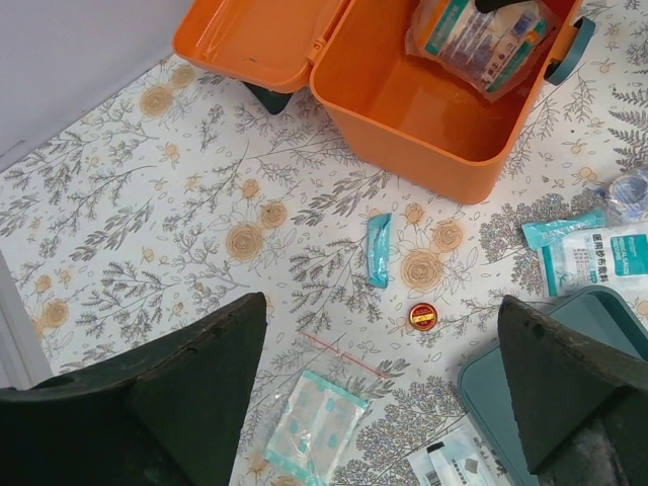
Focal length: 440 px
Query: To put the white packet at pixel 601,255 where the teal packet at pixel 381,222 is, should it go right or left in the photo?
Result: left
Query: Determine whether the gripper lies to the right or left of the tray at pixel 595,313 in image coordinates.
Result: left
Query: Considering only the image's vertical axis, to reach the tray at pixel 595,313, which way does the teal packet at pixel 381,222 need to move?
Result: down
